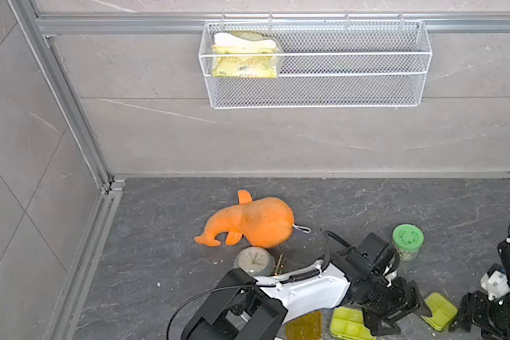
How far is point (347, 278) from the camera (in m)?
0.72
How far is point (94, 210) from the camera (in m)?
1.24
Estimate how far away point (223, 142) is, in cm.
117.7
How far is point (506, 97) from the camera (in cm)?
108.5
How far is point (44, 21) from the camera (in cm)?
92.4
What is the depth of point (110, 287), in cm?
102.5
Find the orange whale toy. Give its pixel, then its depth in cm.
(266, 222), 103.7 cm
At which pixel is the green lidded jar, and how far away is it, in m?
(407, 239), 1.040 m
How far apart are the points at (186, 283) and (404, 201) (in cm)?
56.4
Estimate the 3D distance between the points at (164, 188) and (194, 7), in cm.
47.2
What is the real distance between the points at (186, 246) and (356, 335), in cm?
44.5
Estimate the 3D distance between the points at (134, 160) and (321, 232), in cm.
52.9
